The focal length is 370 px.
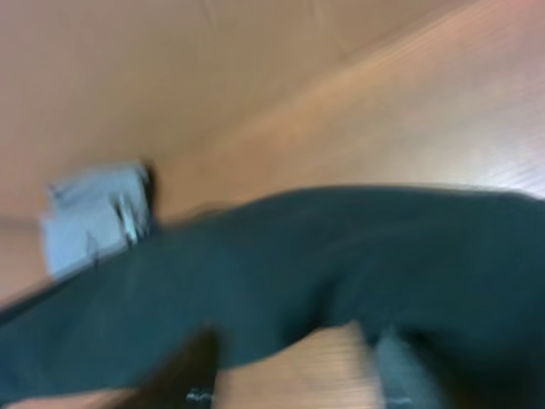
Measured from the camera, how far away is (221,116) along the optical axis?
66.4cm

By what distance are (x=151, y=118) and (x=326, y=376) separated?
48.6 cm

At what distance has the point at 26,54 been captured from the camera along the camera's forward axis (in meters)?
0.476

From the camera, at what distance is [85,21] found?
1.462 feet

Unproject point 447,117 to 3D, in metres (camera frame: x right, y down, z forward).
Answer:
(0.229, -0.114, 0.471)

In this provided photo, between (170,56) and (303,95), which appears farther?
(303,95)

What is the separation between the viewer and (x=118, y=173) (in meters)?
0.760

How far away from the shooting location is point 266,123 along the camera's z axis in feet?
2.158

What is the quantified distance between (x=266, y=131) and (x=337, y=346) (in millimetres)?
370

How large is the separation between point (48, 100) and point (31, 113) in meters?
0.046

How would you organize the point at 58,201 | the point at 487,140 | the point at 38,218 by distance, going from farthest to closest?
1. the point at 38,218
2. the point at 58,201
3. the point at 487,140

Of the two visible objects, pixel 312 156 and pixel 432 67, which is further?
pixel 312 156

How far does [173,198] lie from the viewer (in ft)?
2.481

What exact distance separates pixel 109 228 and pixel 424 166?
1.883 feet

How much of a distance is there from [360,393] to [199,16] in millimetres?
510

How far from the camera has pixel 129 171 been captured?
756 mm

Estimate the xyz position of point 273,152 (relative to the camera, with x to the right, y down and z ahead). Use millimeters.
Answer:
(2, -87, 632)

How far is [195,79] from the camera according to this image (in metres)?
0.566

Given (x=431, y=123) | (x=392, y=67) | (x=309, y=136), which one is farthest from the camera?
(x=309, y=136)

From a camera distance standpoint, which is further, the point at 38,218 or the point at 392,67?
the point at 38,218

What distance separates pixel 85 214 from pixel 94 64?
0.365 meters

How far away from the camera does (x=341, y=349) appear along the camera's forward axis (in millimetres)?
483

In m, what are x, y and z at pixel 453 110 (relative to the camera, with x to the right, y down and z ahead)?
(0.237, -0.123, 0.469)
